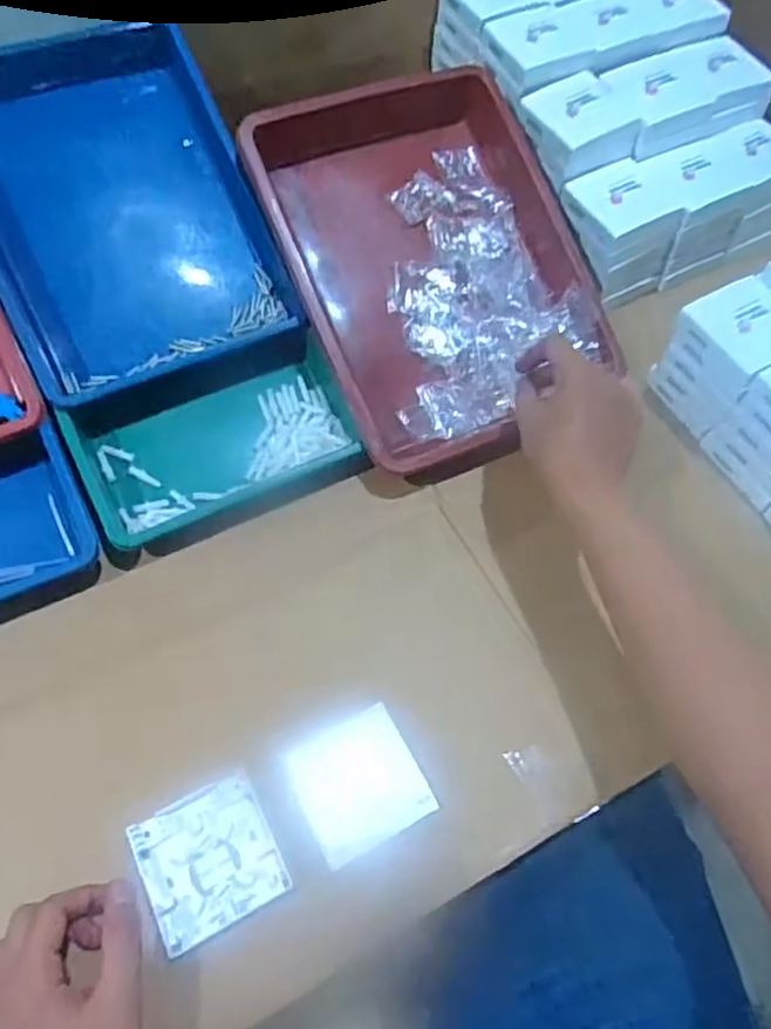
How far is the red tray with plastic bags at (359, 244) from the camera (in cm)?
67.3
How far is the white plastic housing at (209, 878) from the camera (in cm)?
47.6
